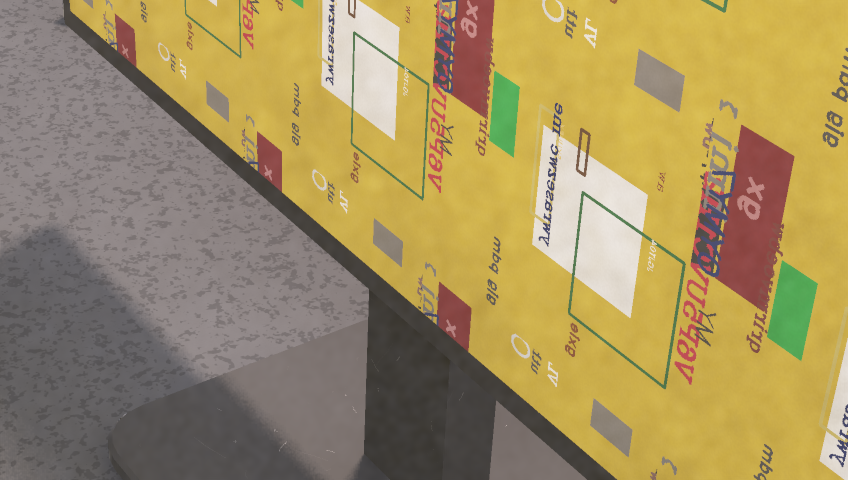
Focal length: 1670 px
The spot at <653, 18> lies at roughly 468 millimeters from the camera.
Along the camera's viewing axis, the spot at <129, 131> is 961 millimeters out.
The spot at <250, 411> is at a depth of 742 millimeters.
Measured from the camera, the spot at <376, 363> is 687 millimeters away.
The vector from the spot at <376, 363> to the spot at <653, 18> has a length of 261 millimeters.
Measured in 3D, the distance from the spot at <155, 451> to the spot at <160, 422> is 19 millimeters.
The actual distance between the spot at <250, 411> and the spot at <129, 131> is close to 276 millimeters.
When the spot at <160, 422> and the spot at <401, 172> are compared by camera distance, the farther is the spot at <160, 422>.
